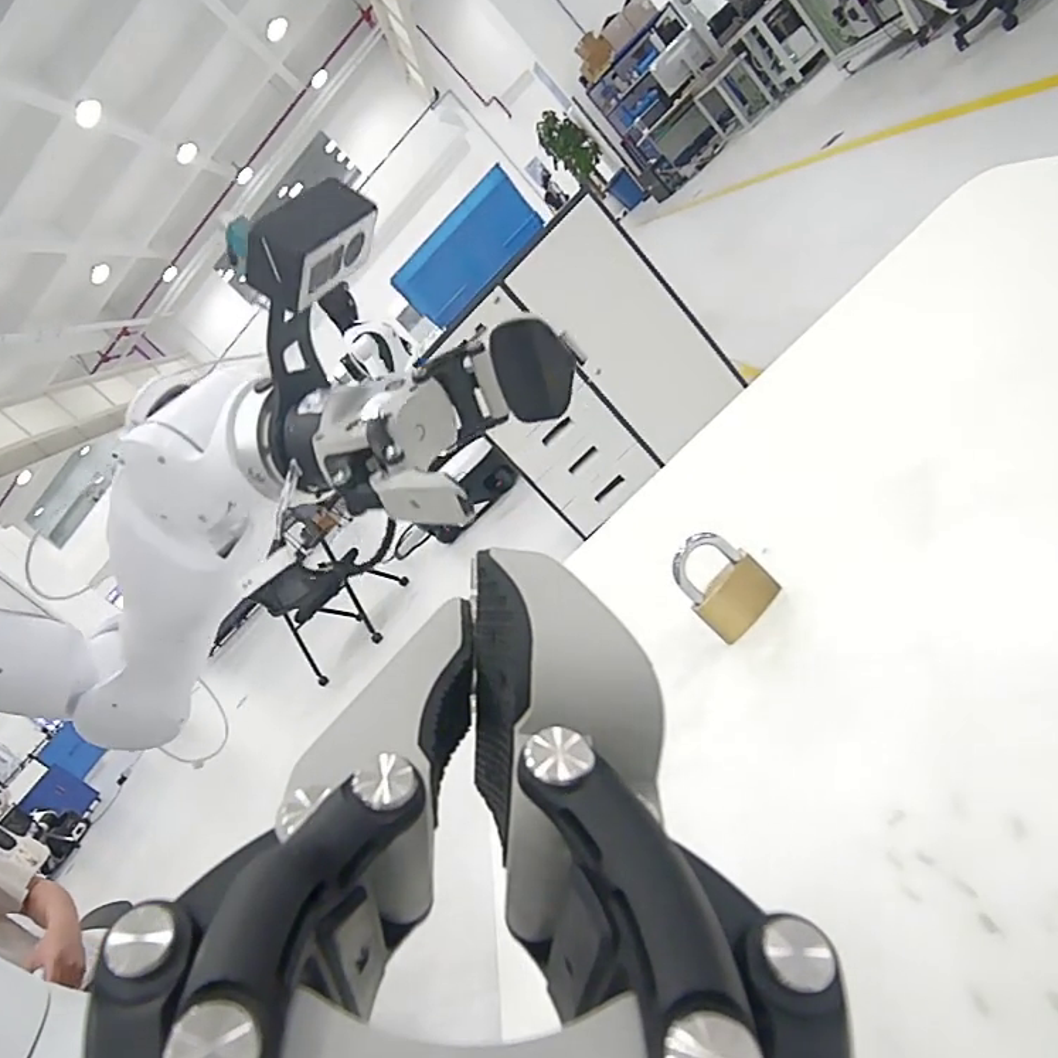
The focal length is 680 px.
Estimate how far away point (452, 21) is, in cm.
499.8
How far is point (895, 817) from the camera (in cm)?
24.0
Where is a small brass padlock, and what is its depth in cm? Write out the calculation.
Location: (741, 591)
Opposite edges: (695, 606), (747, 555)
Span in pixels = sqrt((747 - 695)**2 + (606 - 555)**2) = 73 px
Actual span ~ 3.9 cm
Distance from the camera = focal length * actual span / span in pixels = 680 * 3.9 / 73 = 36.3 cm
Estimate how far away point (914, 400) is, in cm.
39.0
